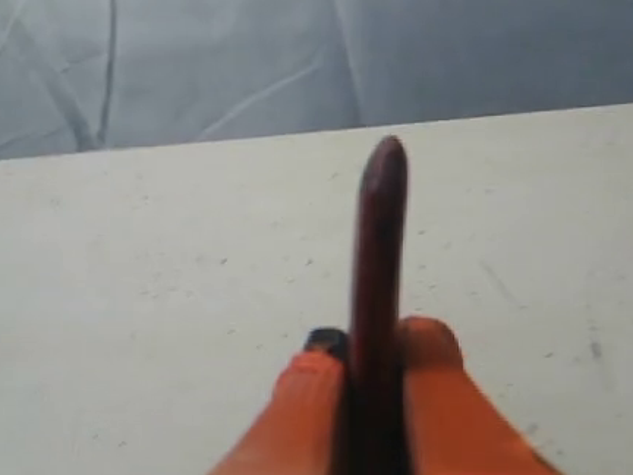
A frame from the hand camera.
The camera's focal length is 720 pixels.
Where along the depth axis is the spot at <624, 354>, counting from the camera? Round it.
It's roughly 11 inches from the lens.

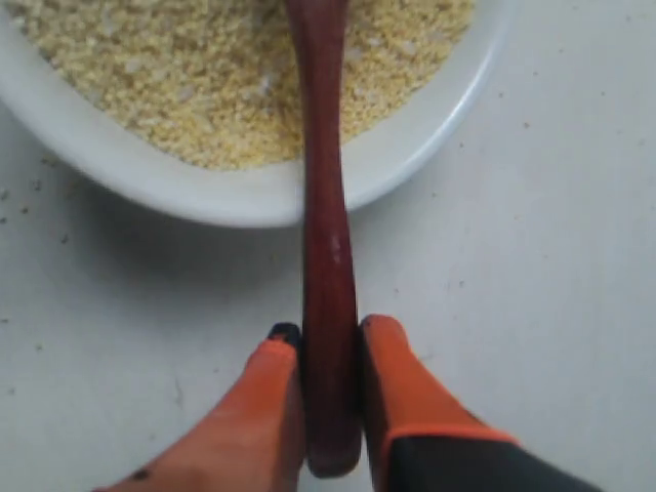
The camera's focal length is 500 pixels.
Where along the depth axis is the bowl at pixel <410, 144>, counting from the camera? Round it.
It's roughly 5 inches from the lens.

